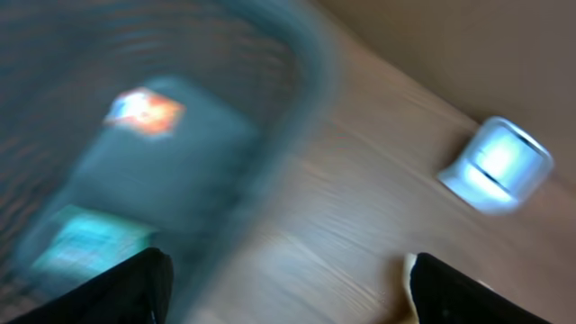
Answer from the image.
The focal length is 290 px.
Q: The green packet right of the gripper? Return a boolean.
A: false
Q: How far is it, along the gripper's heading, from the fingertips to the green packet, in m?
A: 0.240 meters
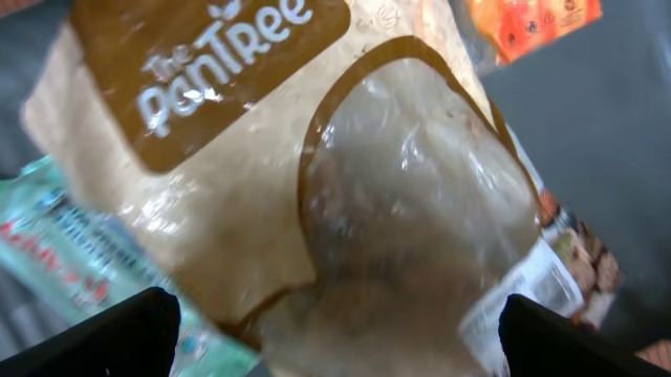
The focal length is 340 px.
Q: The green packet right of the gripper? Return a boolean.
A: false
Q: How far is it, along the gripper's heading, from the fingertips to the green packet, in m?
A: 0.030 meters
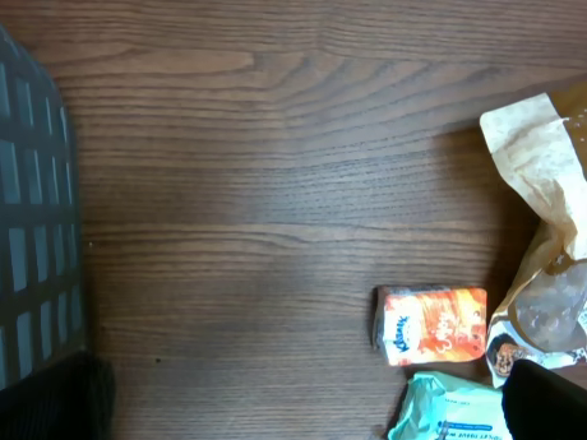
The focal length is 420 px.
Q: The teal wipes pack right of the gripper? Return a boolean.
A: true
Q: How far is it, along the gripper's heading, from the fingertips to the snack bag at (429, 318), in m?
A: 0.163 meters
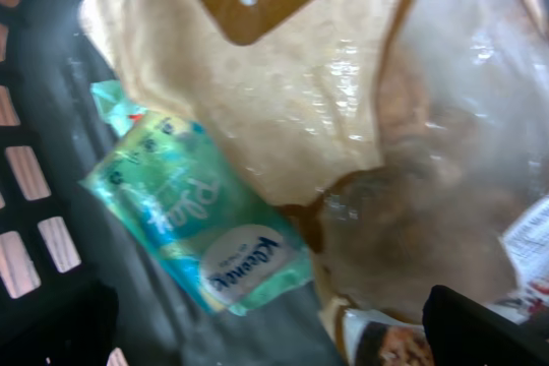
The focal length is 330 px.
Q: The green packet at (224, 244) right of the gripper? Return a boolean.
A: false
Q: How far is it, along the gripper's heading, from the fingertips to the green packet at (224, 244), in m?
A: 0.027 meters
